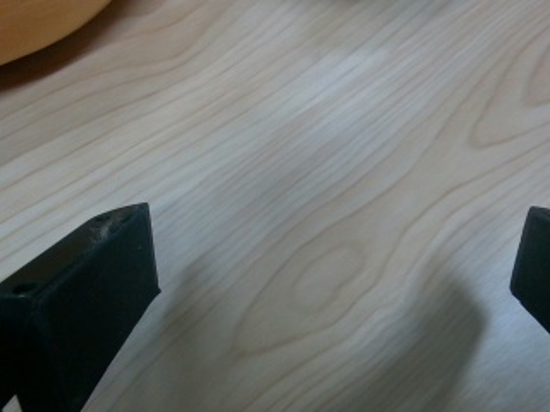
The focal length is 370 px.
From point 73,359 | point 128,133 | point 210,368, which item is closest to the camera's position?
point 73,359

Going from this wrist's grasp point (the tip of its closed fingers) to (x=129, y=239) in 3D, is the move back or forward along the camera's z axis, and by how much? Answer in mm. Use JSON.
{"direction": "back", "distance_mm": 33}

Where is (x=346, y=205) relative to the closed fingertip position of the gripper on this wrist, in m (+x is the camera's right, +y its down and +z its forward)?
(0.005, -0.008, 0.001)

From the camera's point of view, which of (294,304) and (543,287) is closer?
(543,287)

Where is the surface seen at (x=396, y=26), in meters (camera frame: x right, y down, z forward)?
(0.047, -0.069, 0.140)

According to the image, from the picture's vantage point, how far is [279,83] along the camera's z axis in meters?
0.132

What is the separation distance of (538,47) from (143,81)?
14.7 centimetres

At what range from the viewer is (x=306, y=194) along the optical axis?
11.6cm

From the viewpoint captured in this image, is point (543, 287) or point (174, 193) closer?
point (543, 287)

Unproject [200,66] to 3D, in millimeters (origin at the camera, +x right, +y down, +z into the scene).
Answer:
(-27, -50, 136)

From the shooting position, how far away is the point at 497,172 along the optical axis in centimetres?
11.6

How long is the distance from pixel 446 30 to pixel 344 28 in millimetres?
39

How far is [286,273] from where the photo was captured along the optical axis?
108mm

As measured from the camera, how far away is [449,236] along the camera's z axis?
10.9 centimetres

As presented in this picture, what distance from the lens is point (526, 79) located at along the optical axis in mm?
128

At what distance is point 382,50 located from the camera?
135mm

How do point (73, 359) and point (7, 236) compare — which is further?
point (7, 236)

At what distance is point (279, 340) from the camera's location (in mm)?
101

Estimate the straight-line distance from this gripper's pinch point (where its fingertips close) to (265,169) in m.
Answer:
0.029

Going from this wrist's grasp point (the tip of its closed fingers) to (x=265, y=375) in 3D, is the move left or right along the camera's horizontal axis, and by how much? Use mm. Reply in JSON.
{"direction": "left", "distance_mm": 19}

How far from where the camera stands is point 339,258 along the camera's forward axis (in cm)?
10.8

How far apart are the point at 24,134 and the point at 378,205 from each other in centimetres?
11.8

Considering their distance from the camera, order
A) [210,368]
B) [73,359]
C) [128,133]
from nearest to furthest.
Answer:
[73,359]
[210,368]
[128,133]

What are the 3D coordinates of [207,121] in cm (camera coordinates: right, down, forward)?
(-2.3, -2.9, 12.8)

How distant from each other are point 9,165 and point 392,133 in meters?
0.125

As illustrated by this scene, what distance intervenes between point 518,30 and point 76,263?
6.51 inches

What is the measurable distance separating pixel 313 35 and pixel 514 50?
76 mm
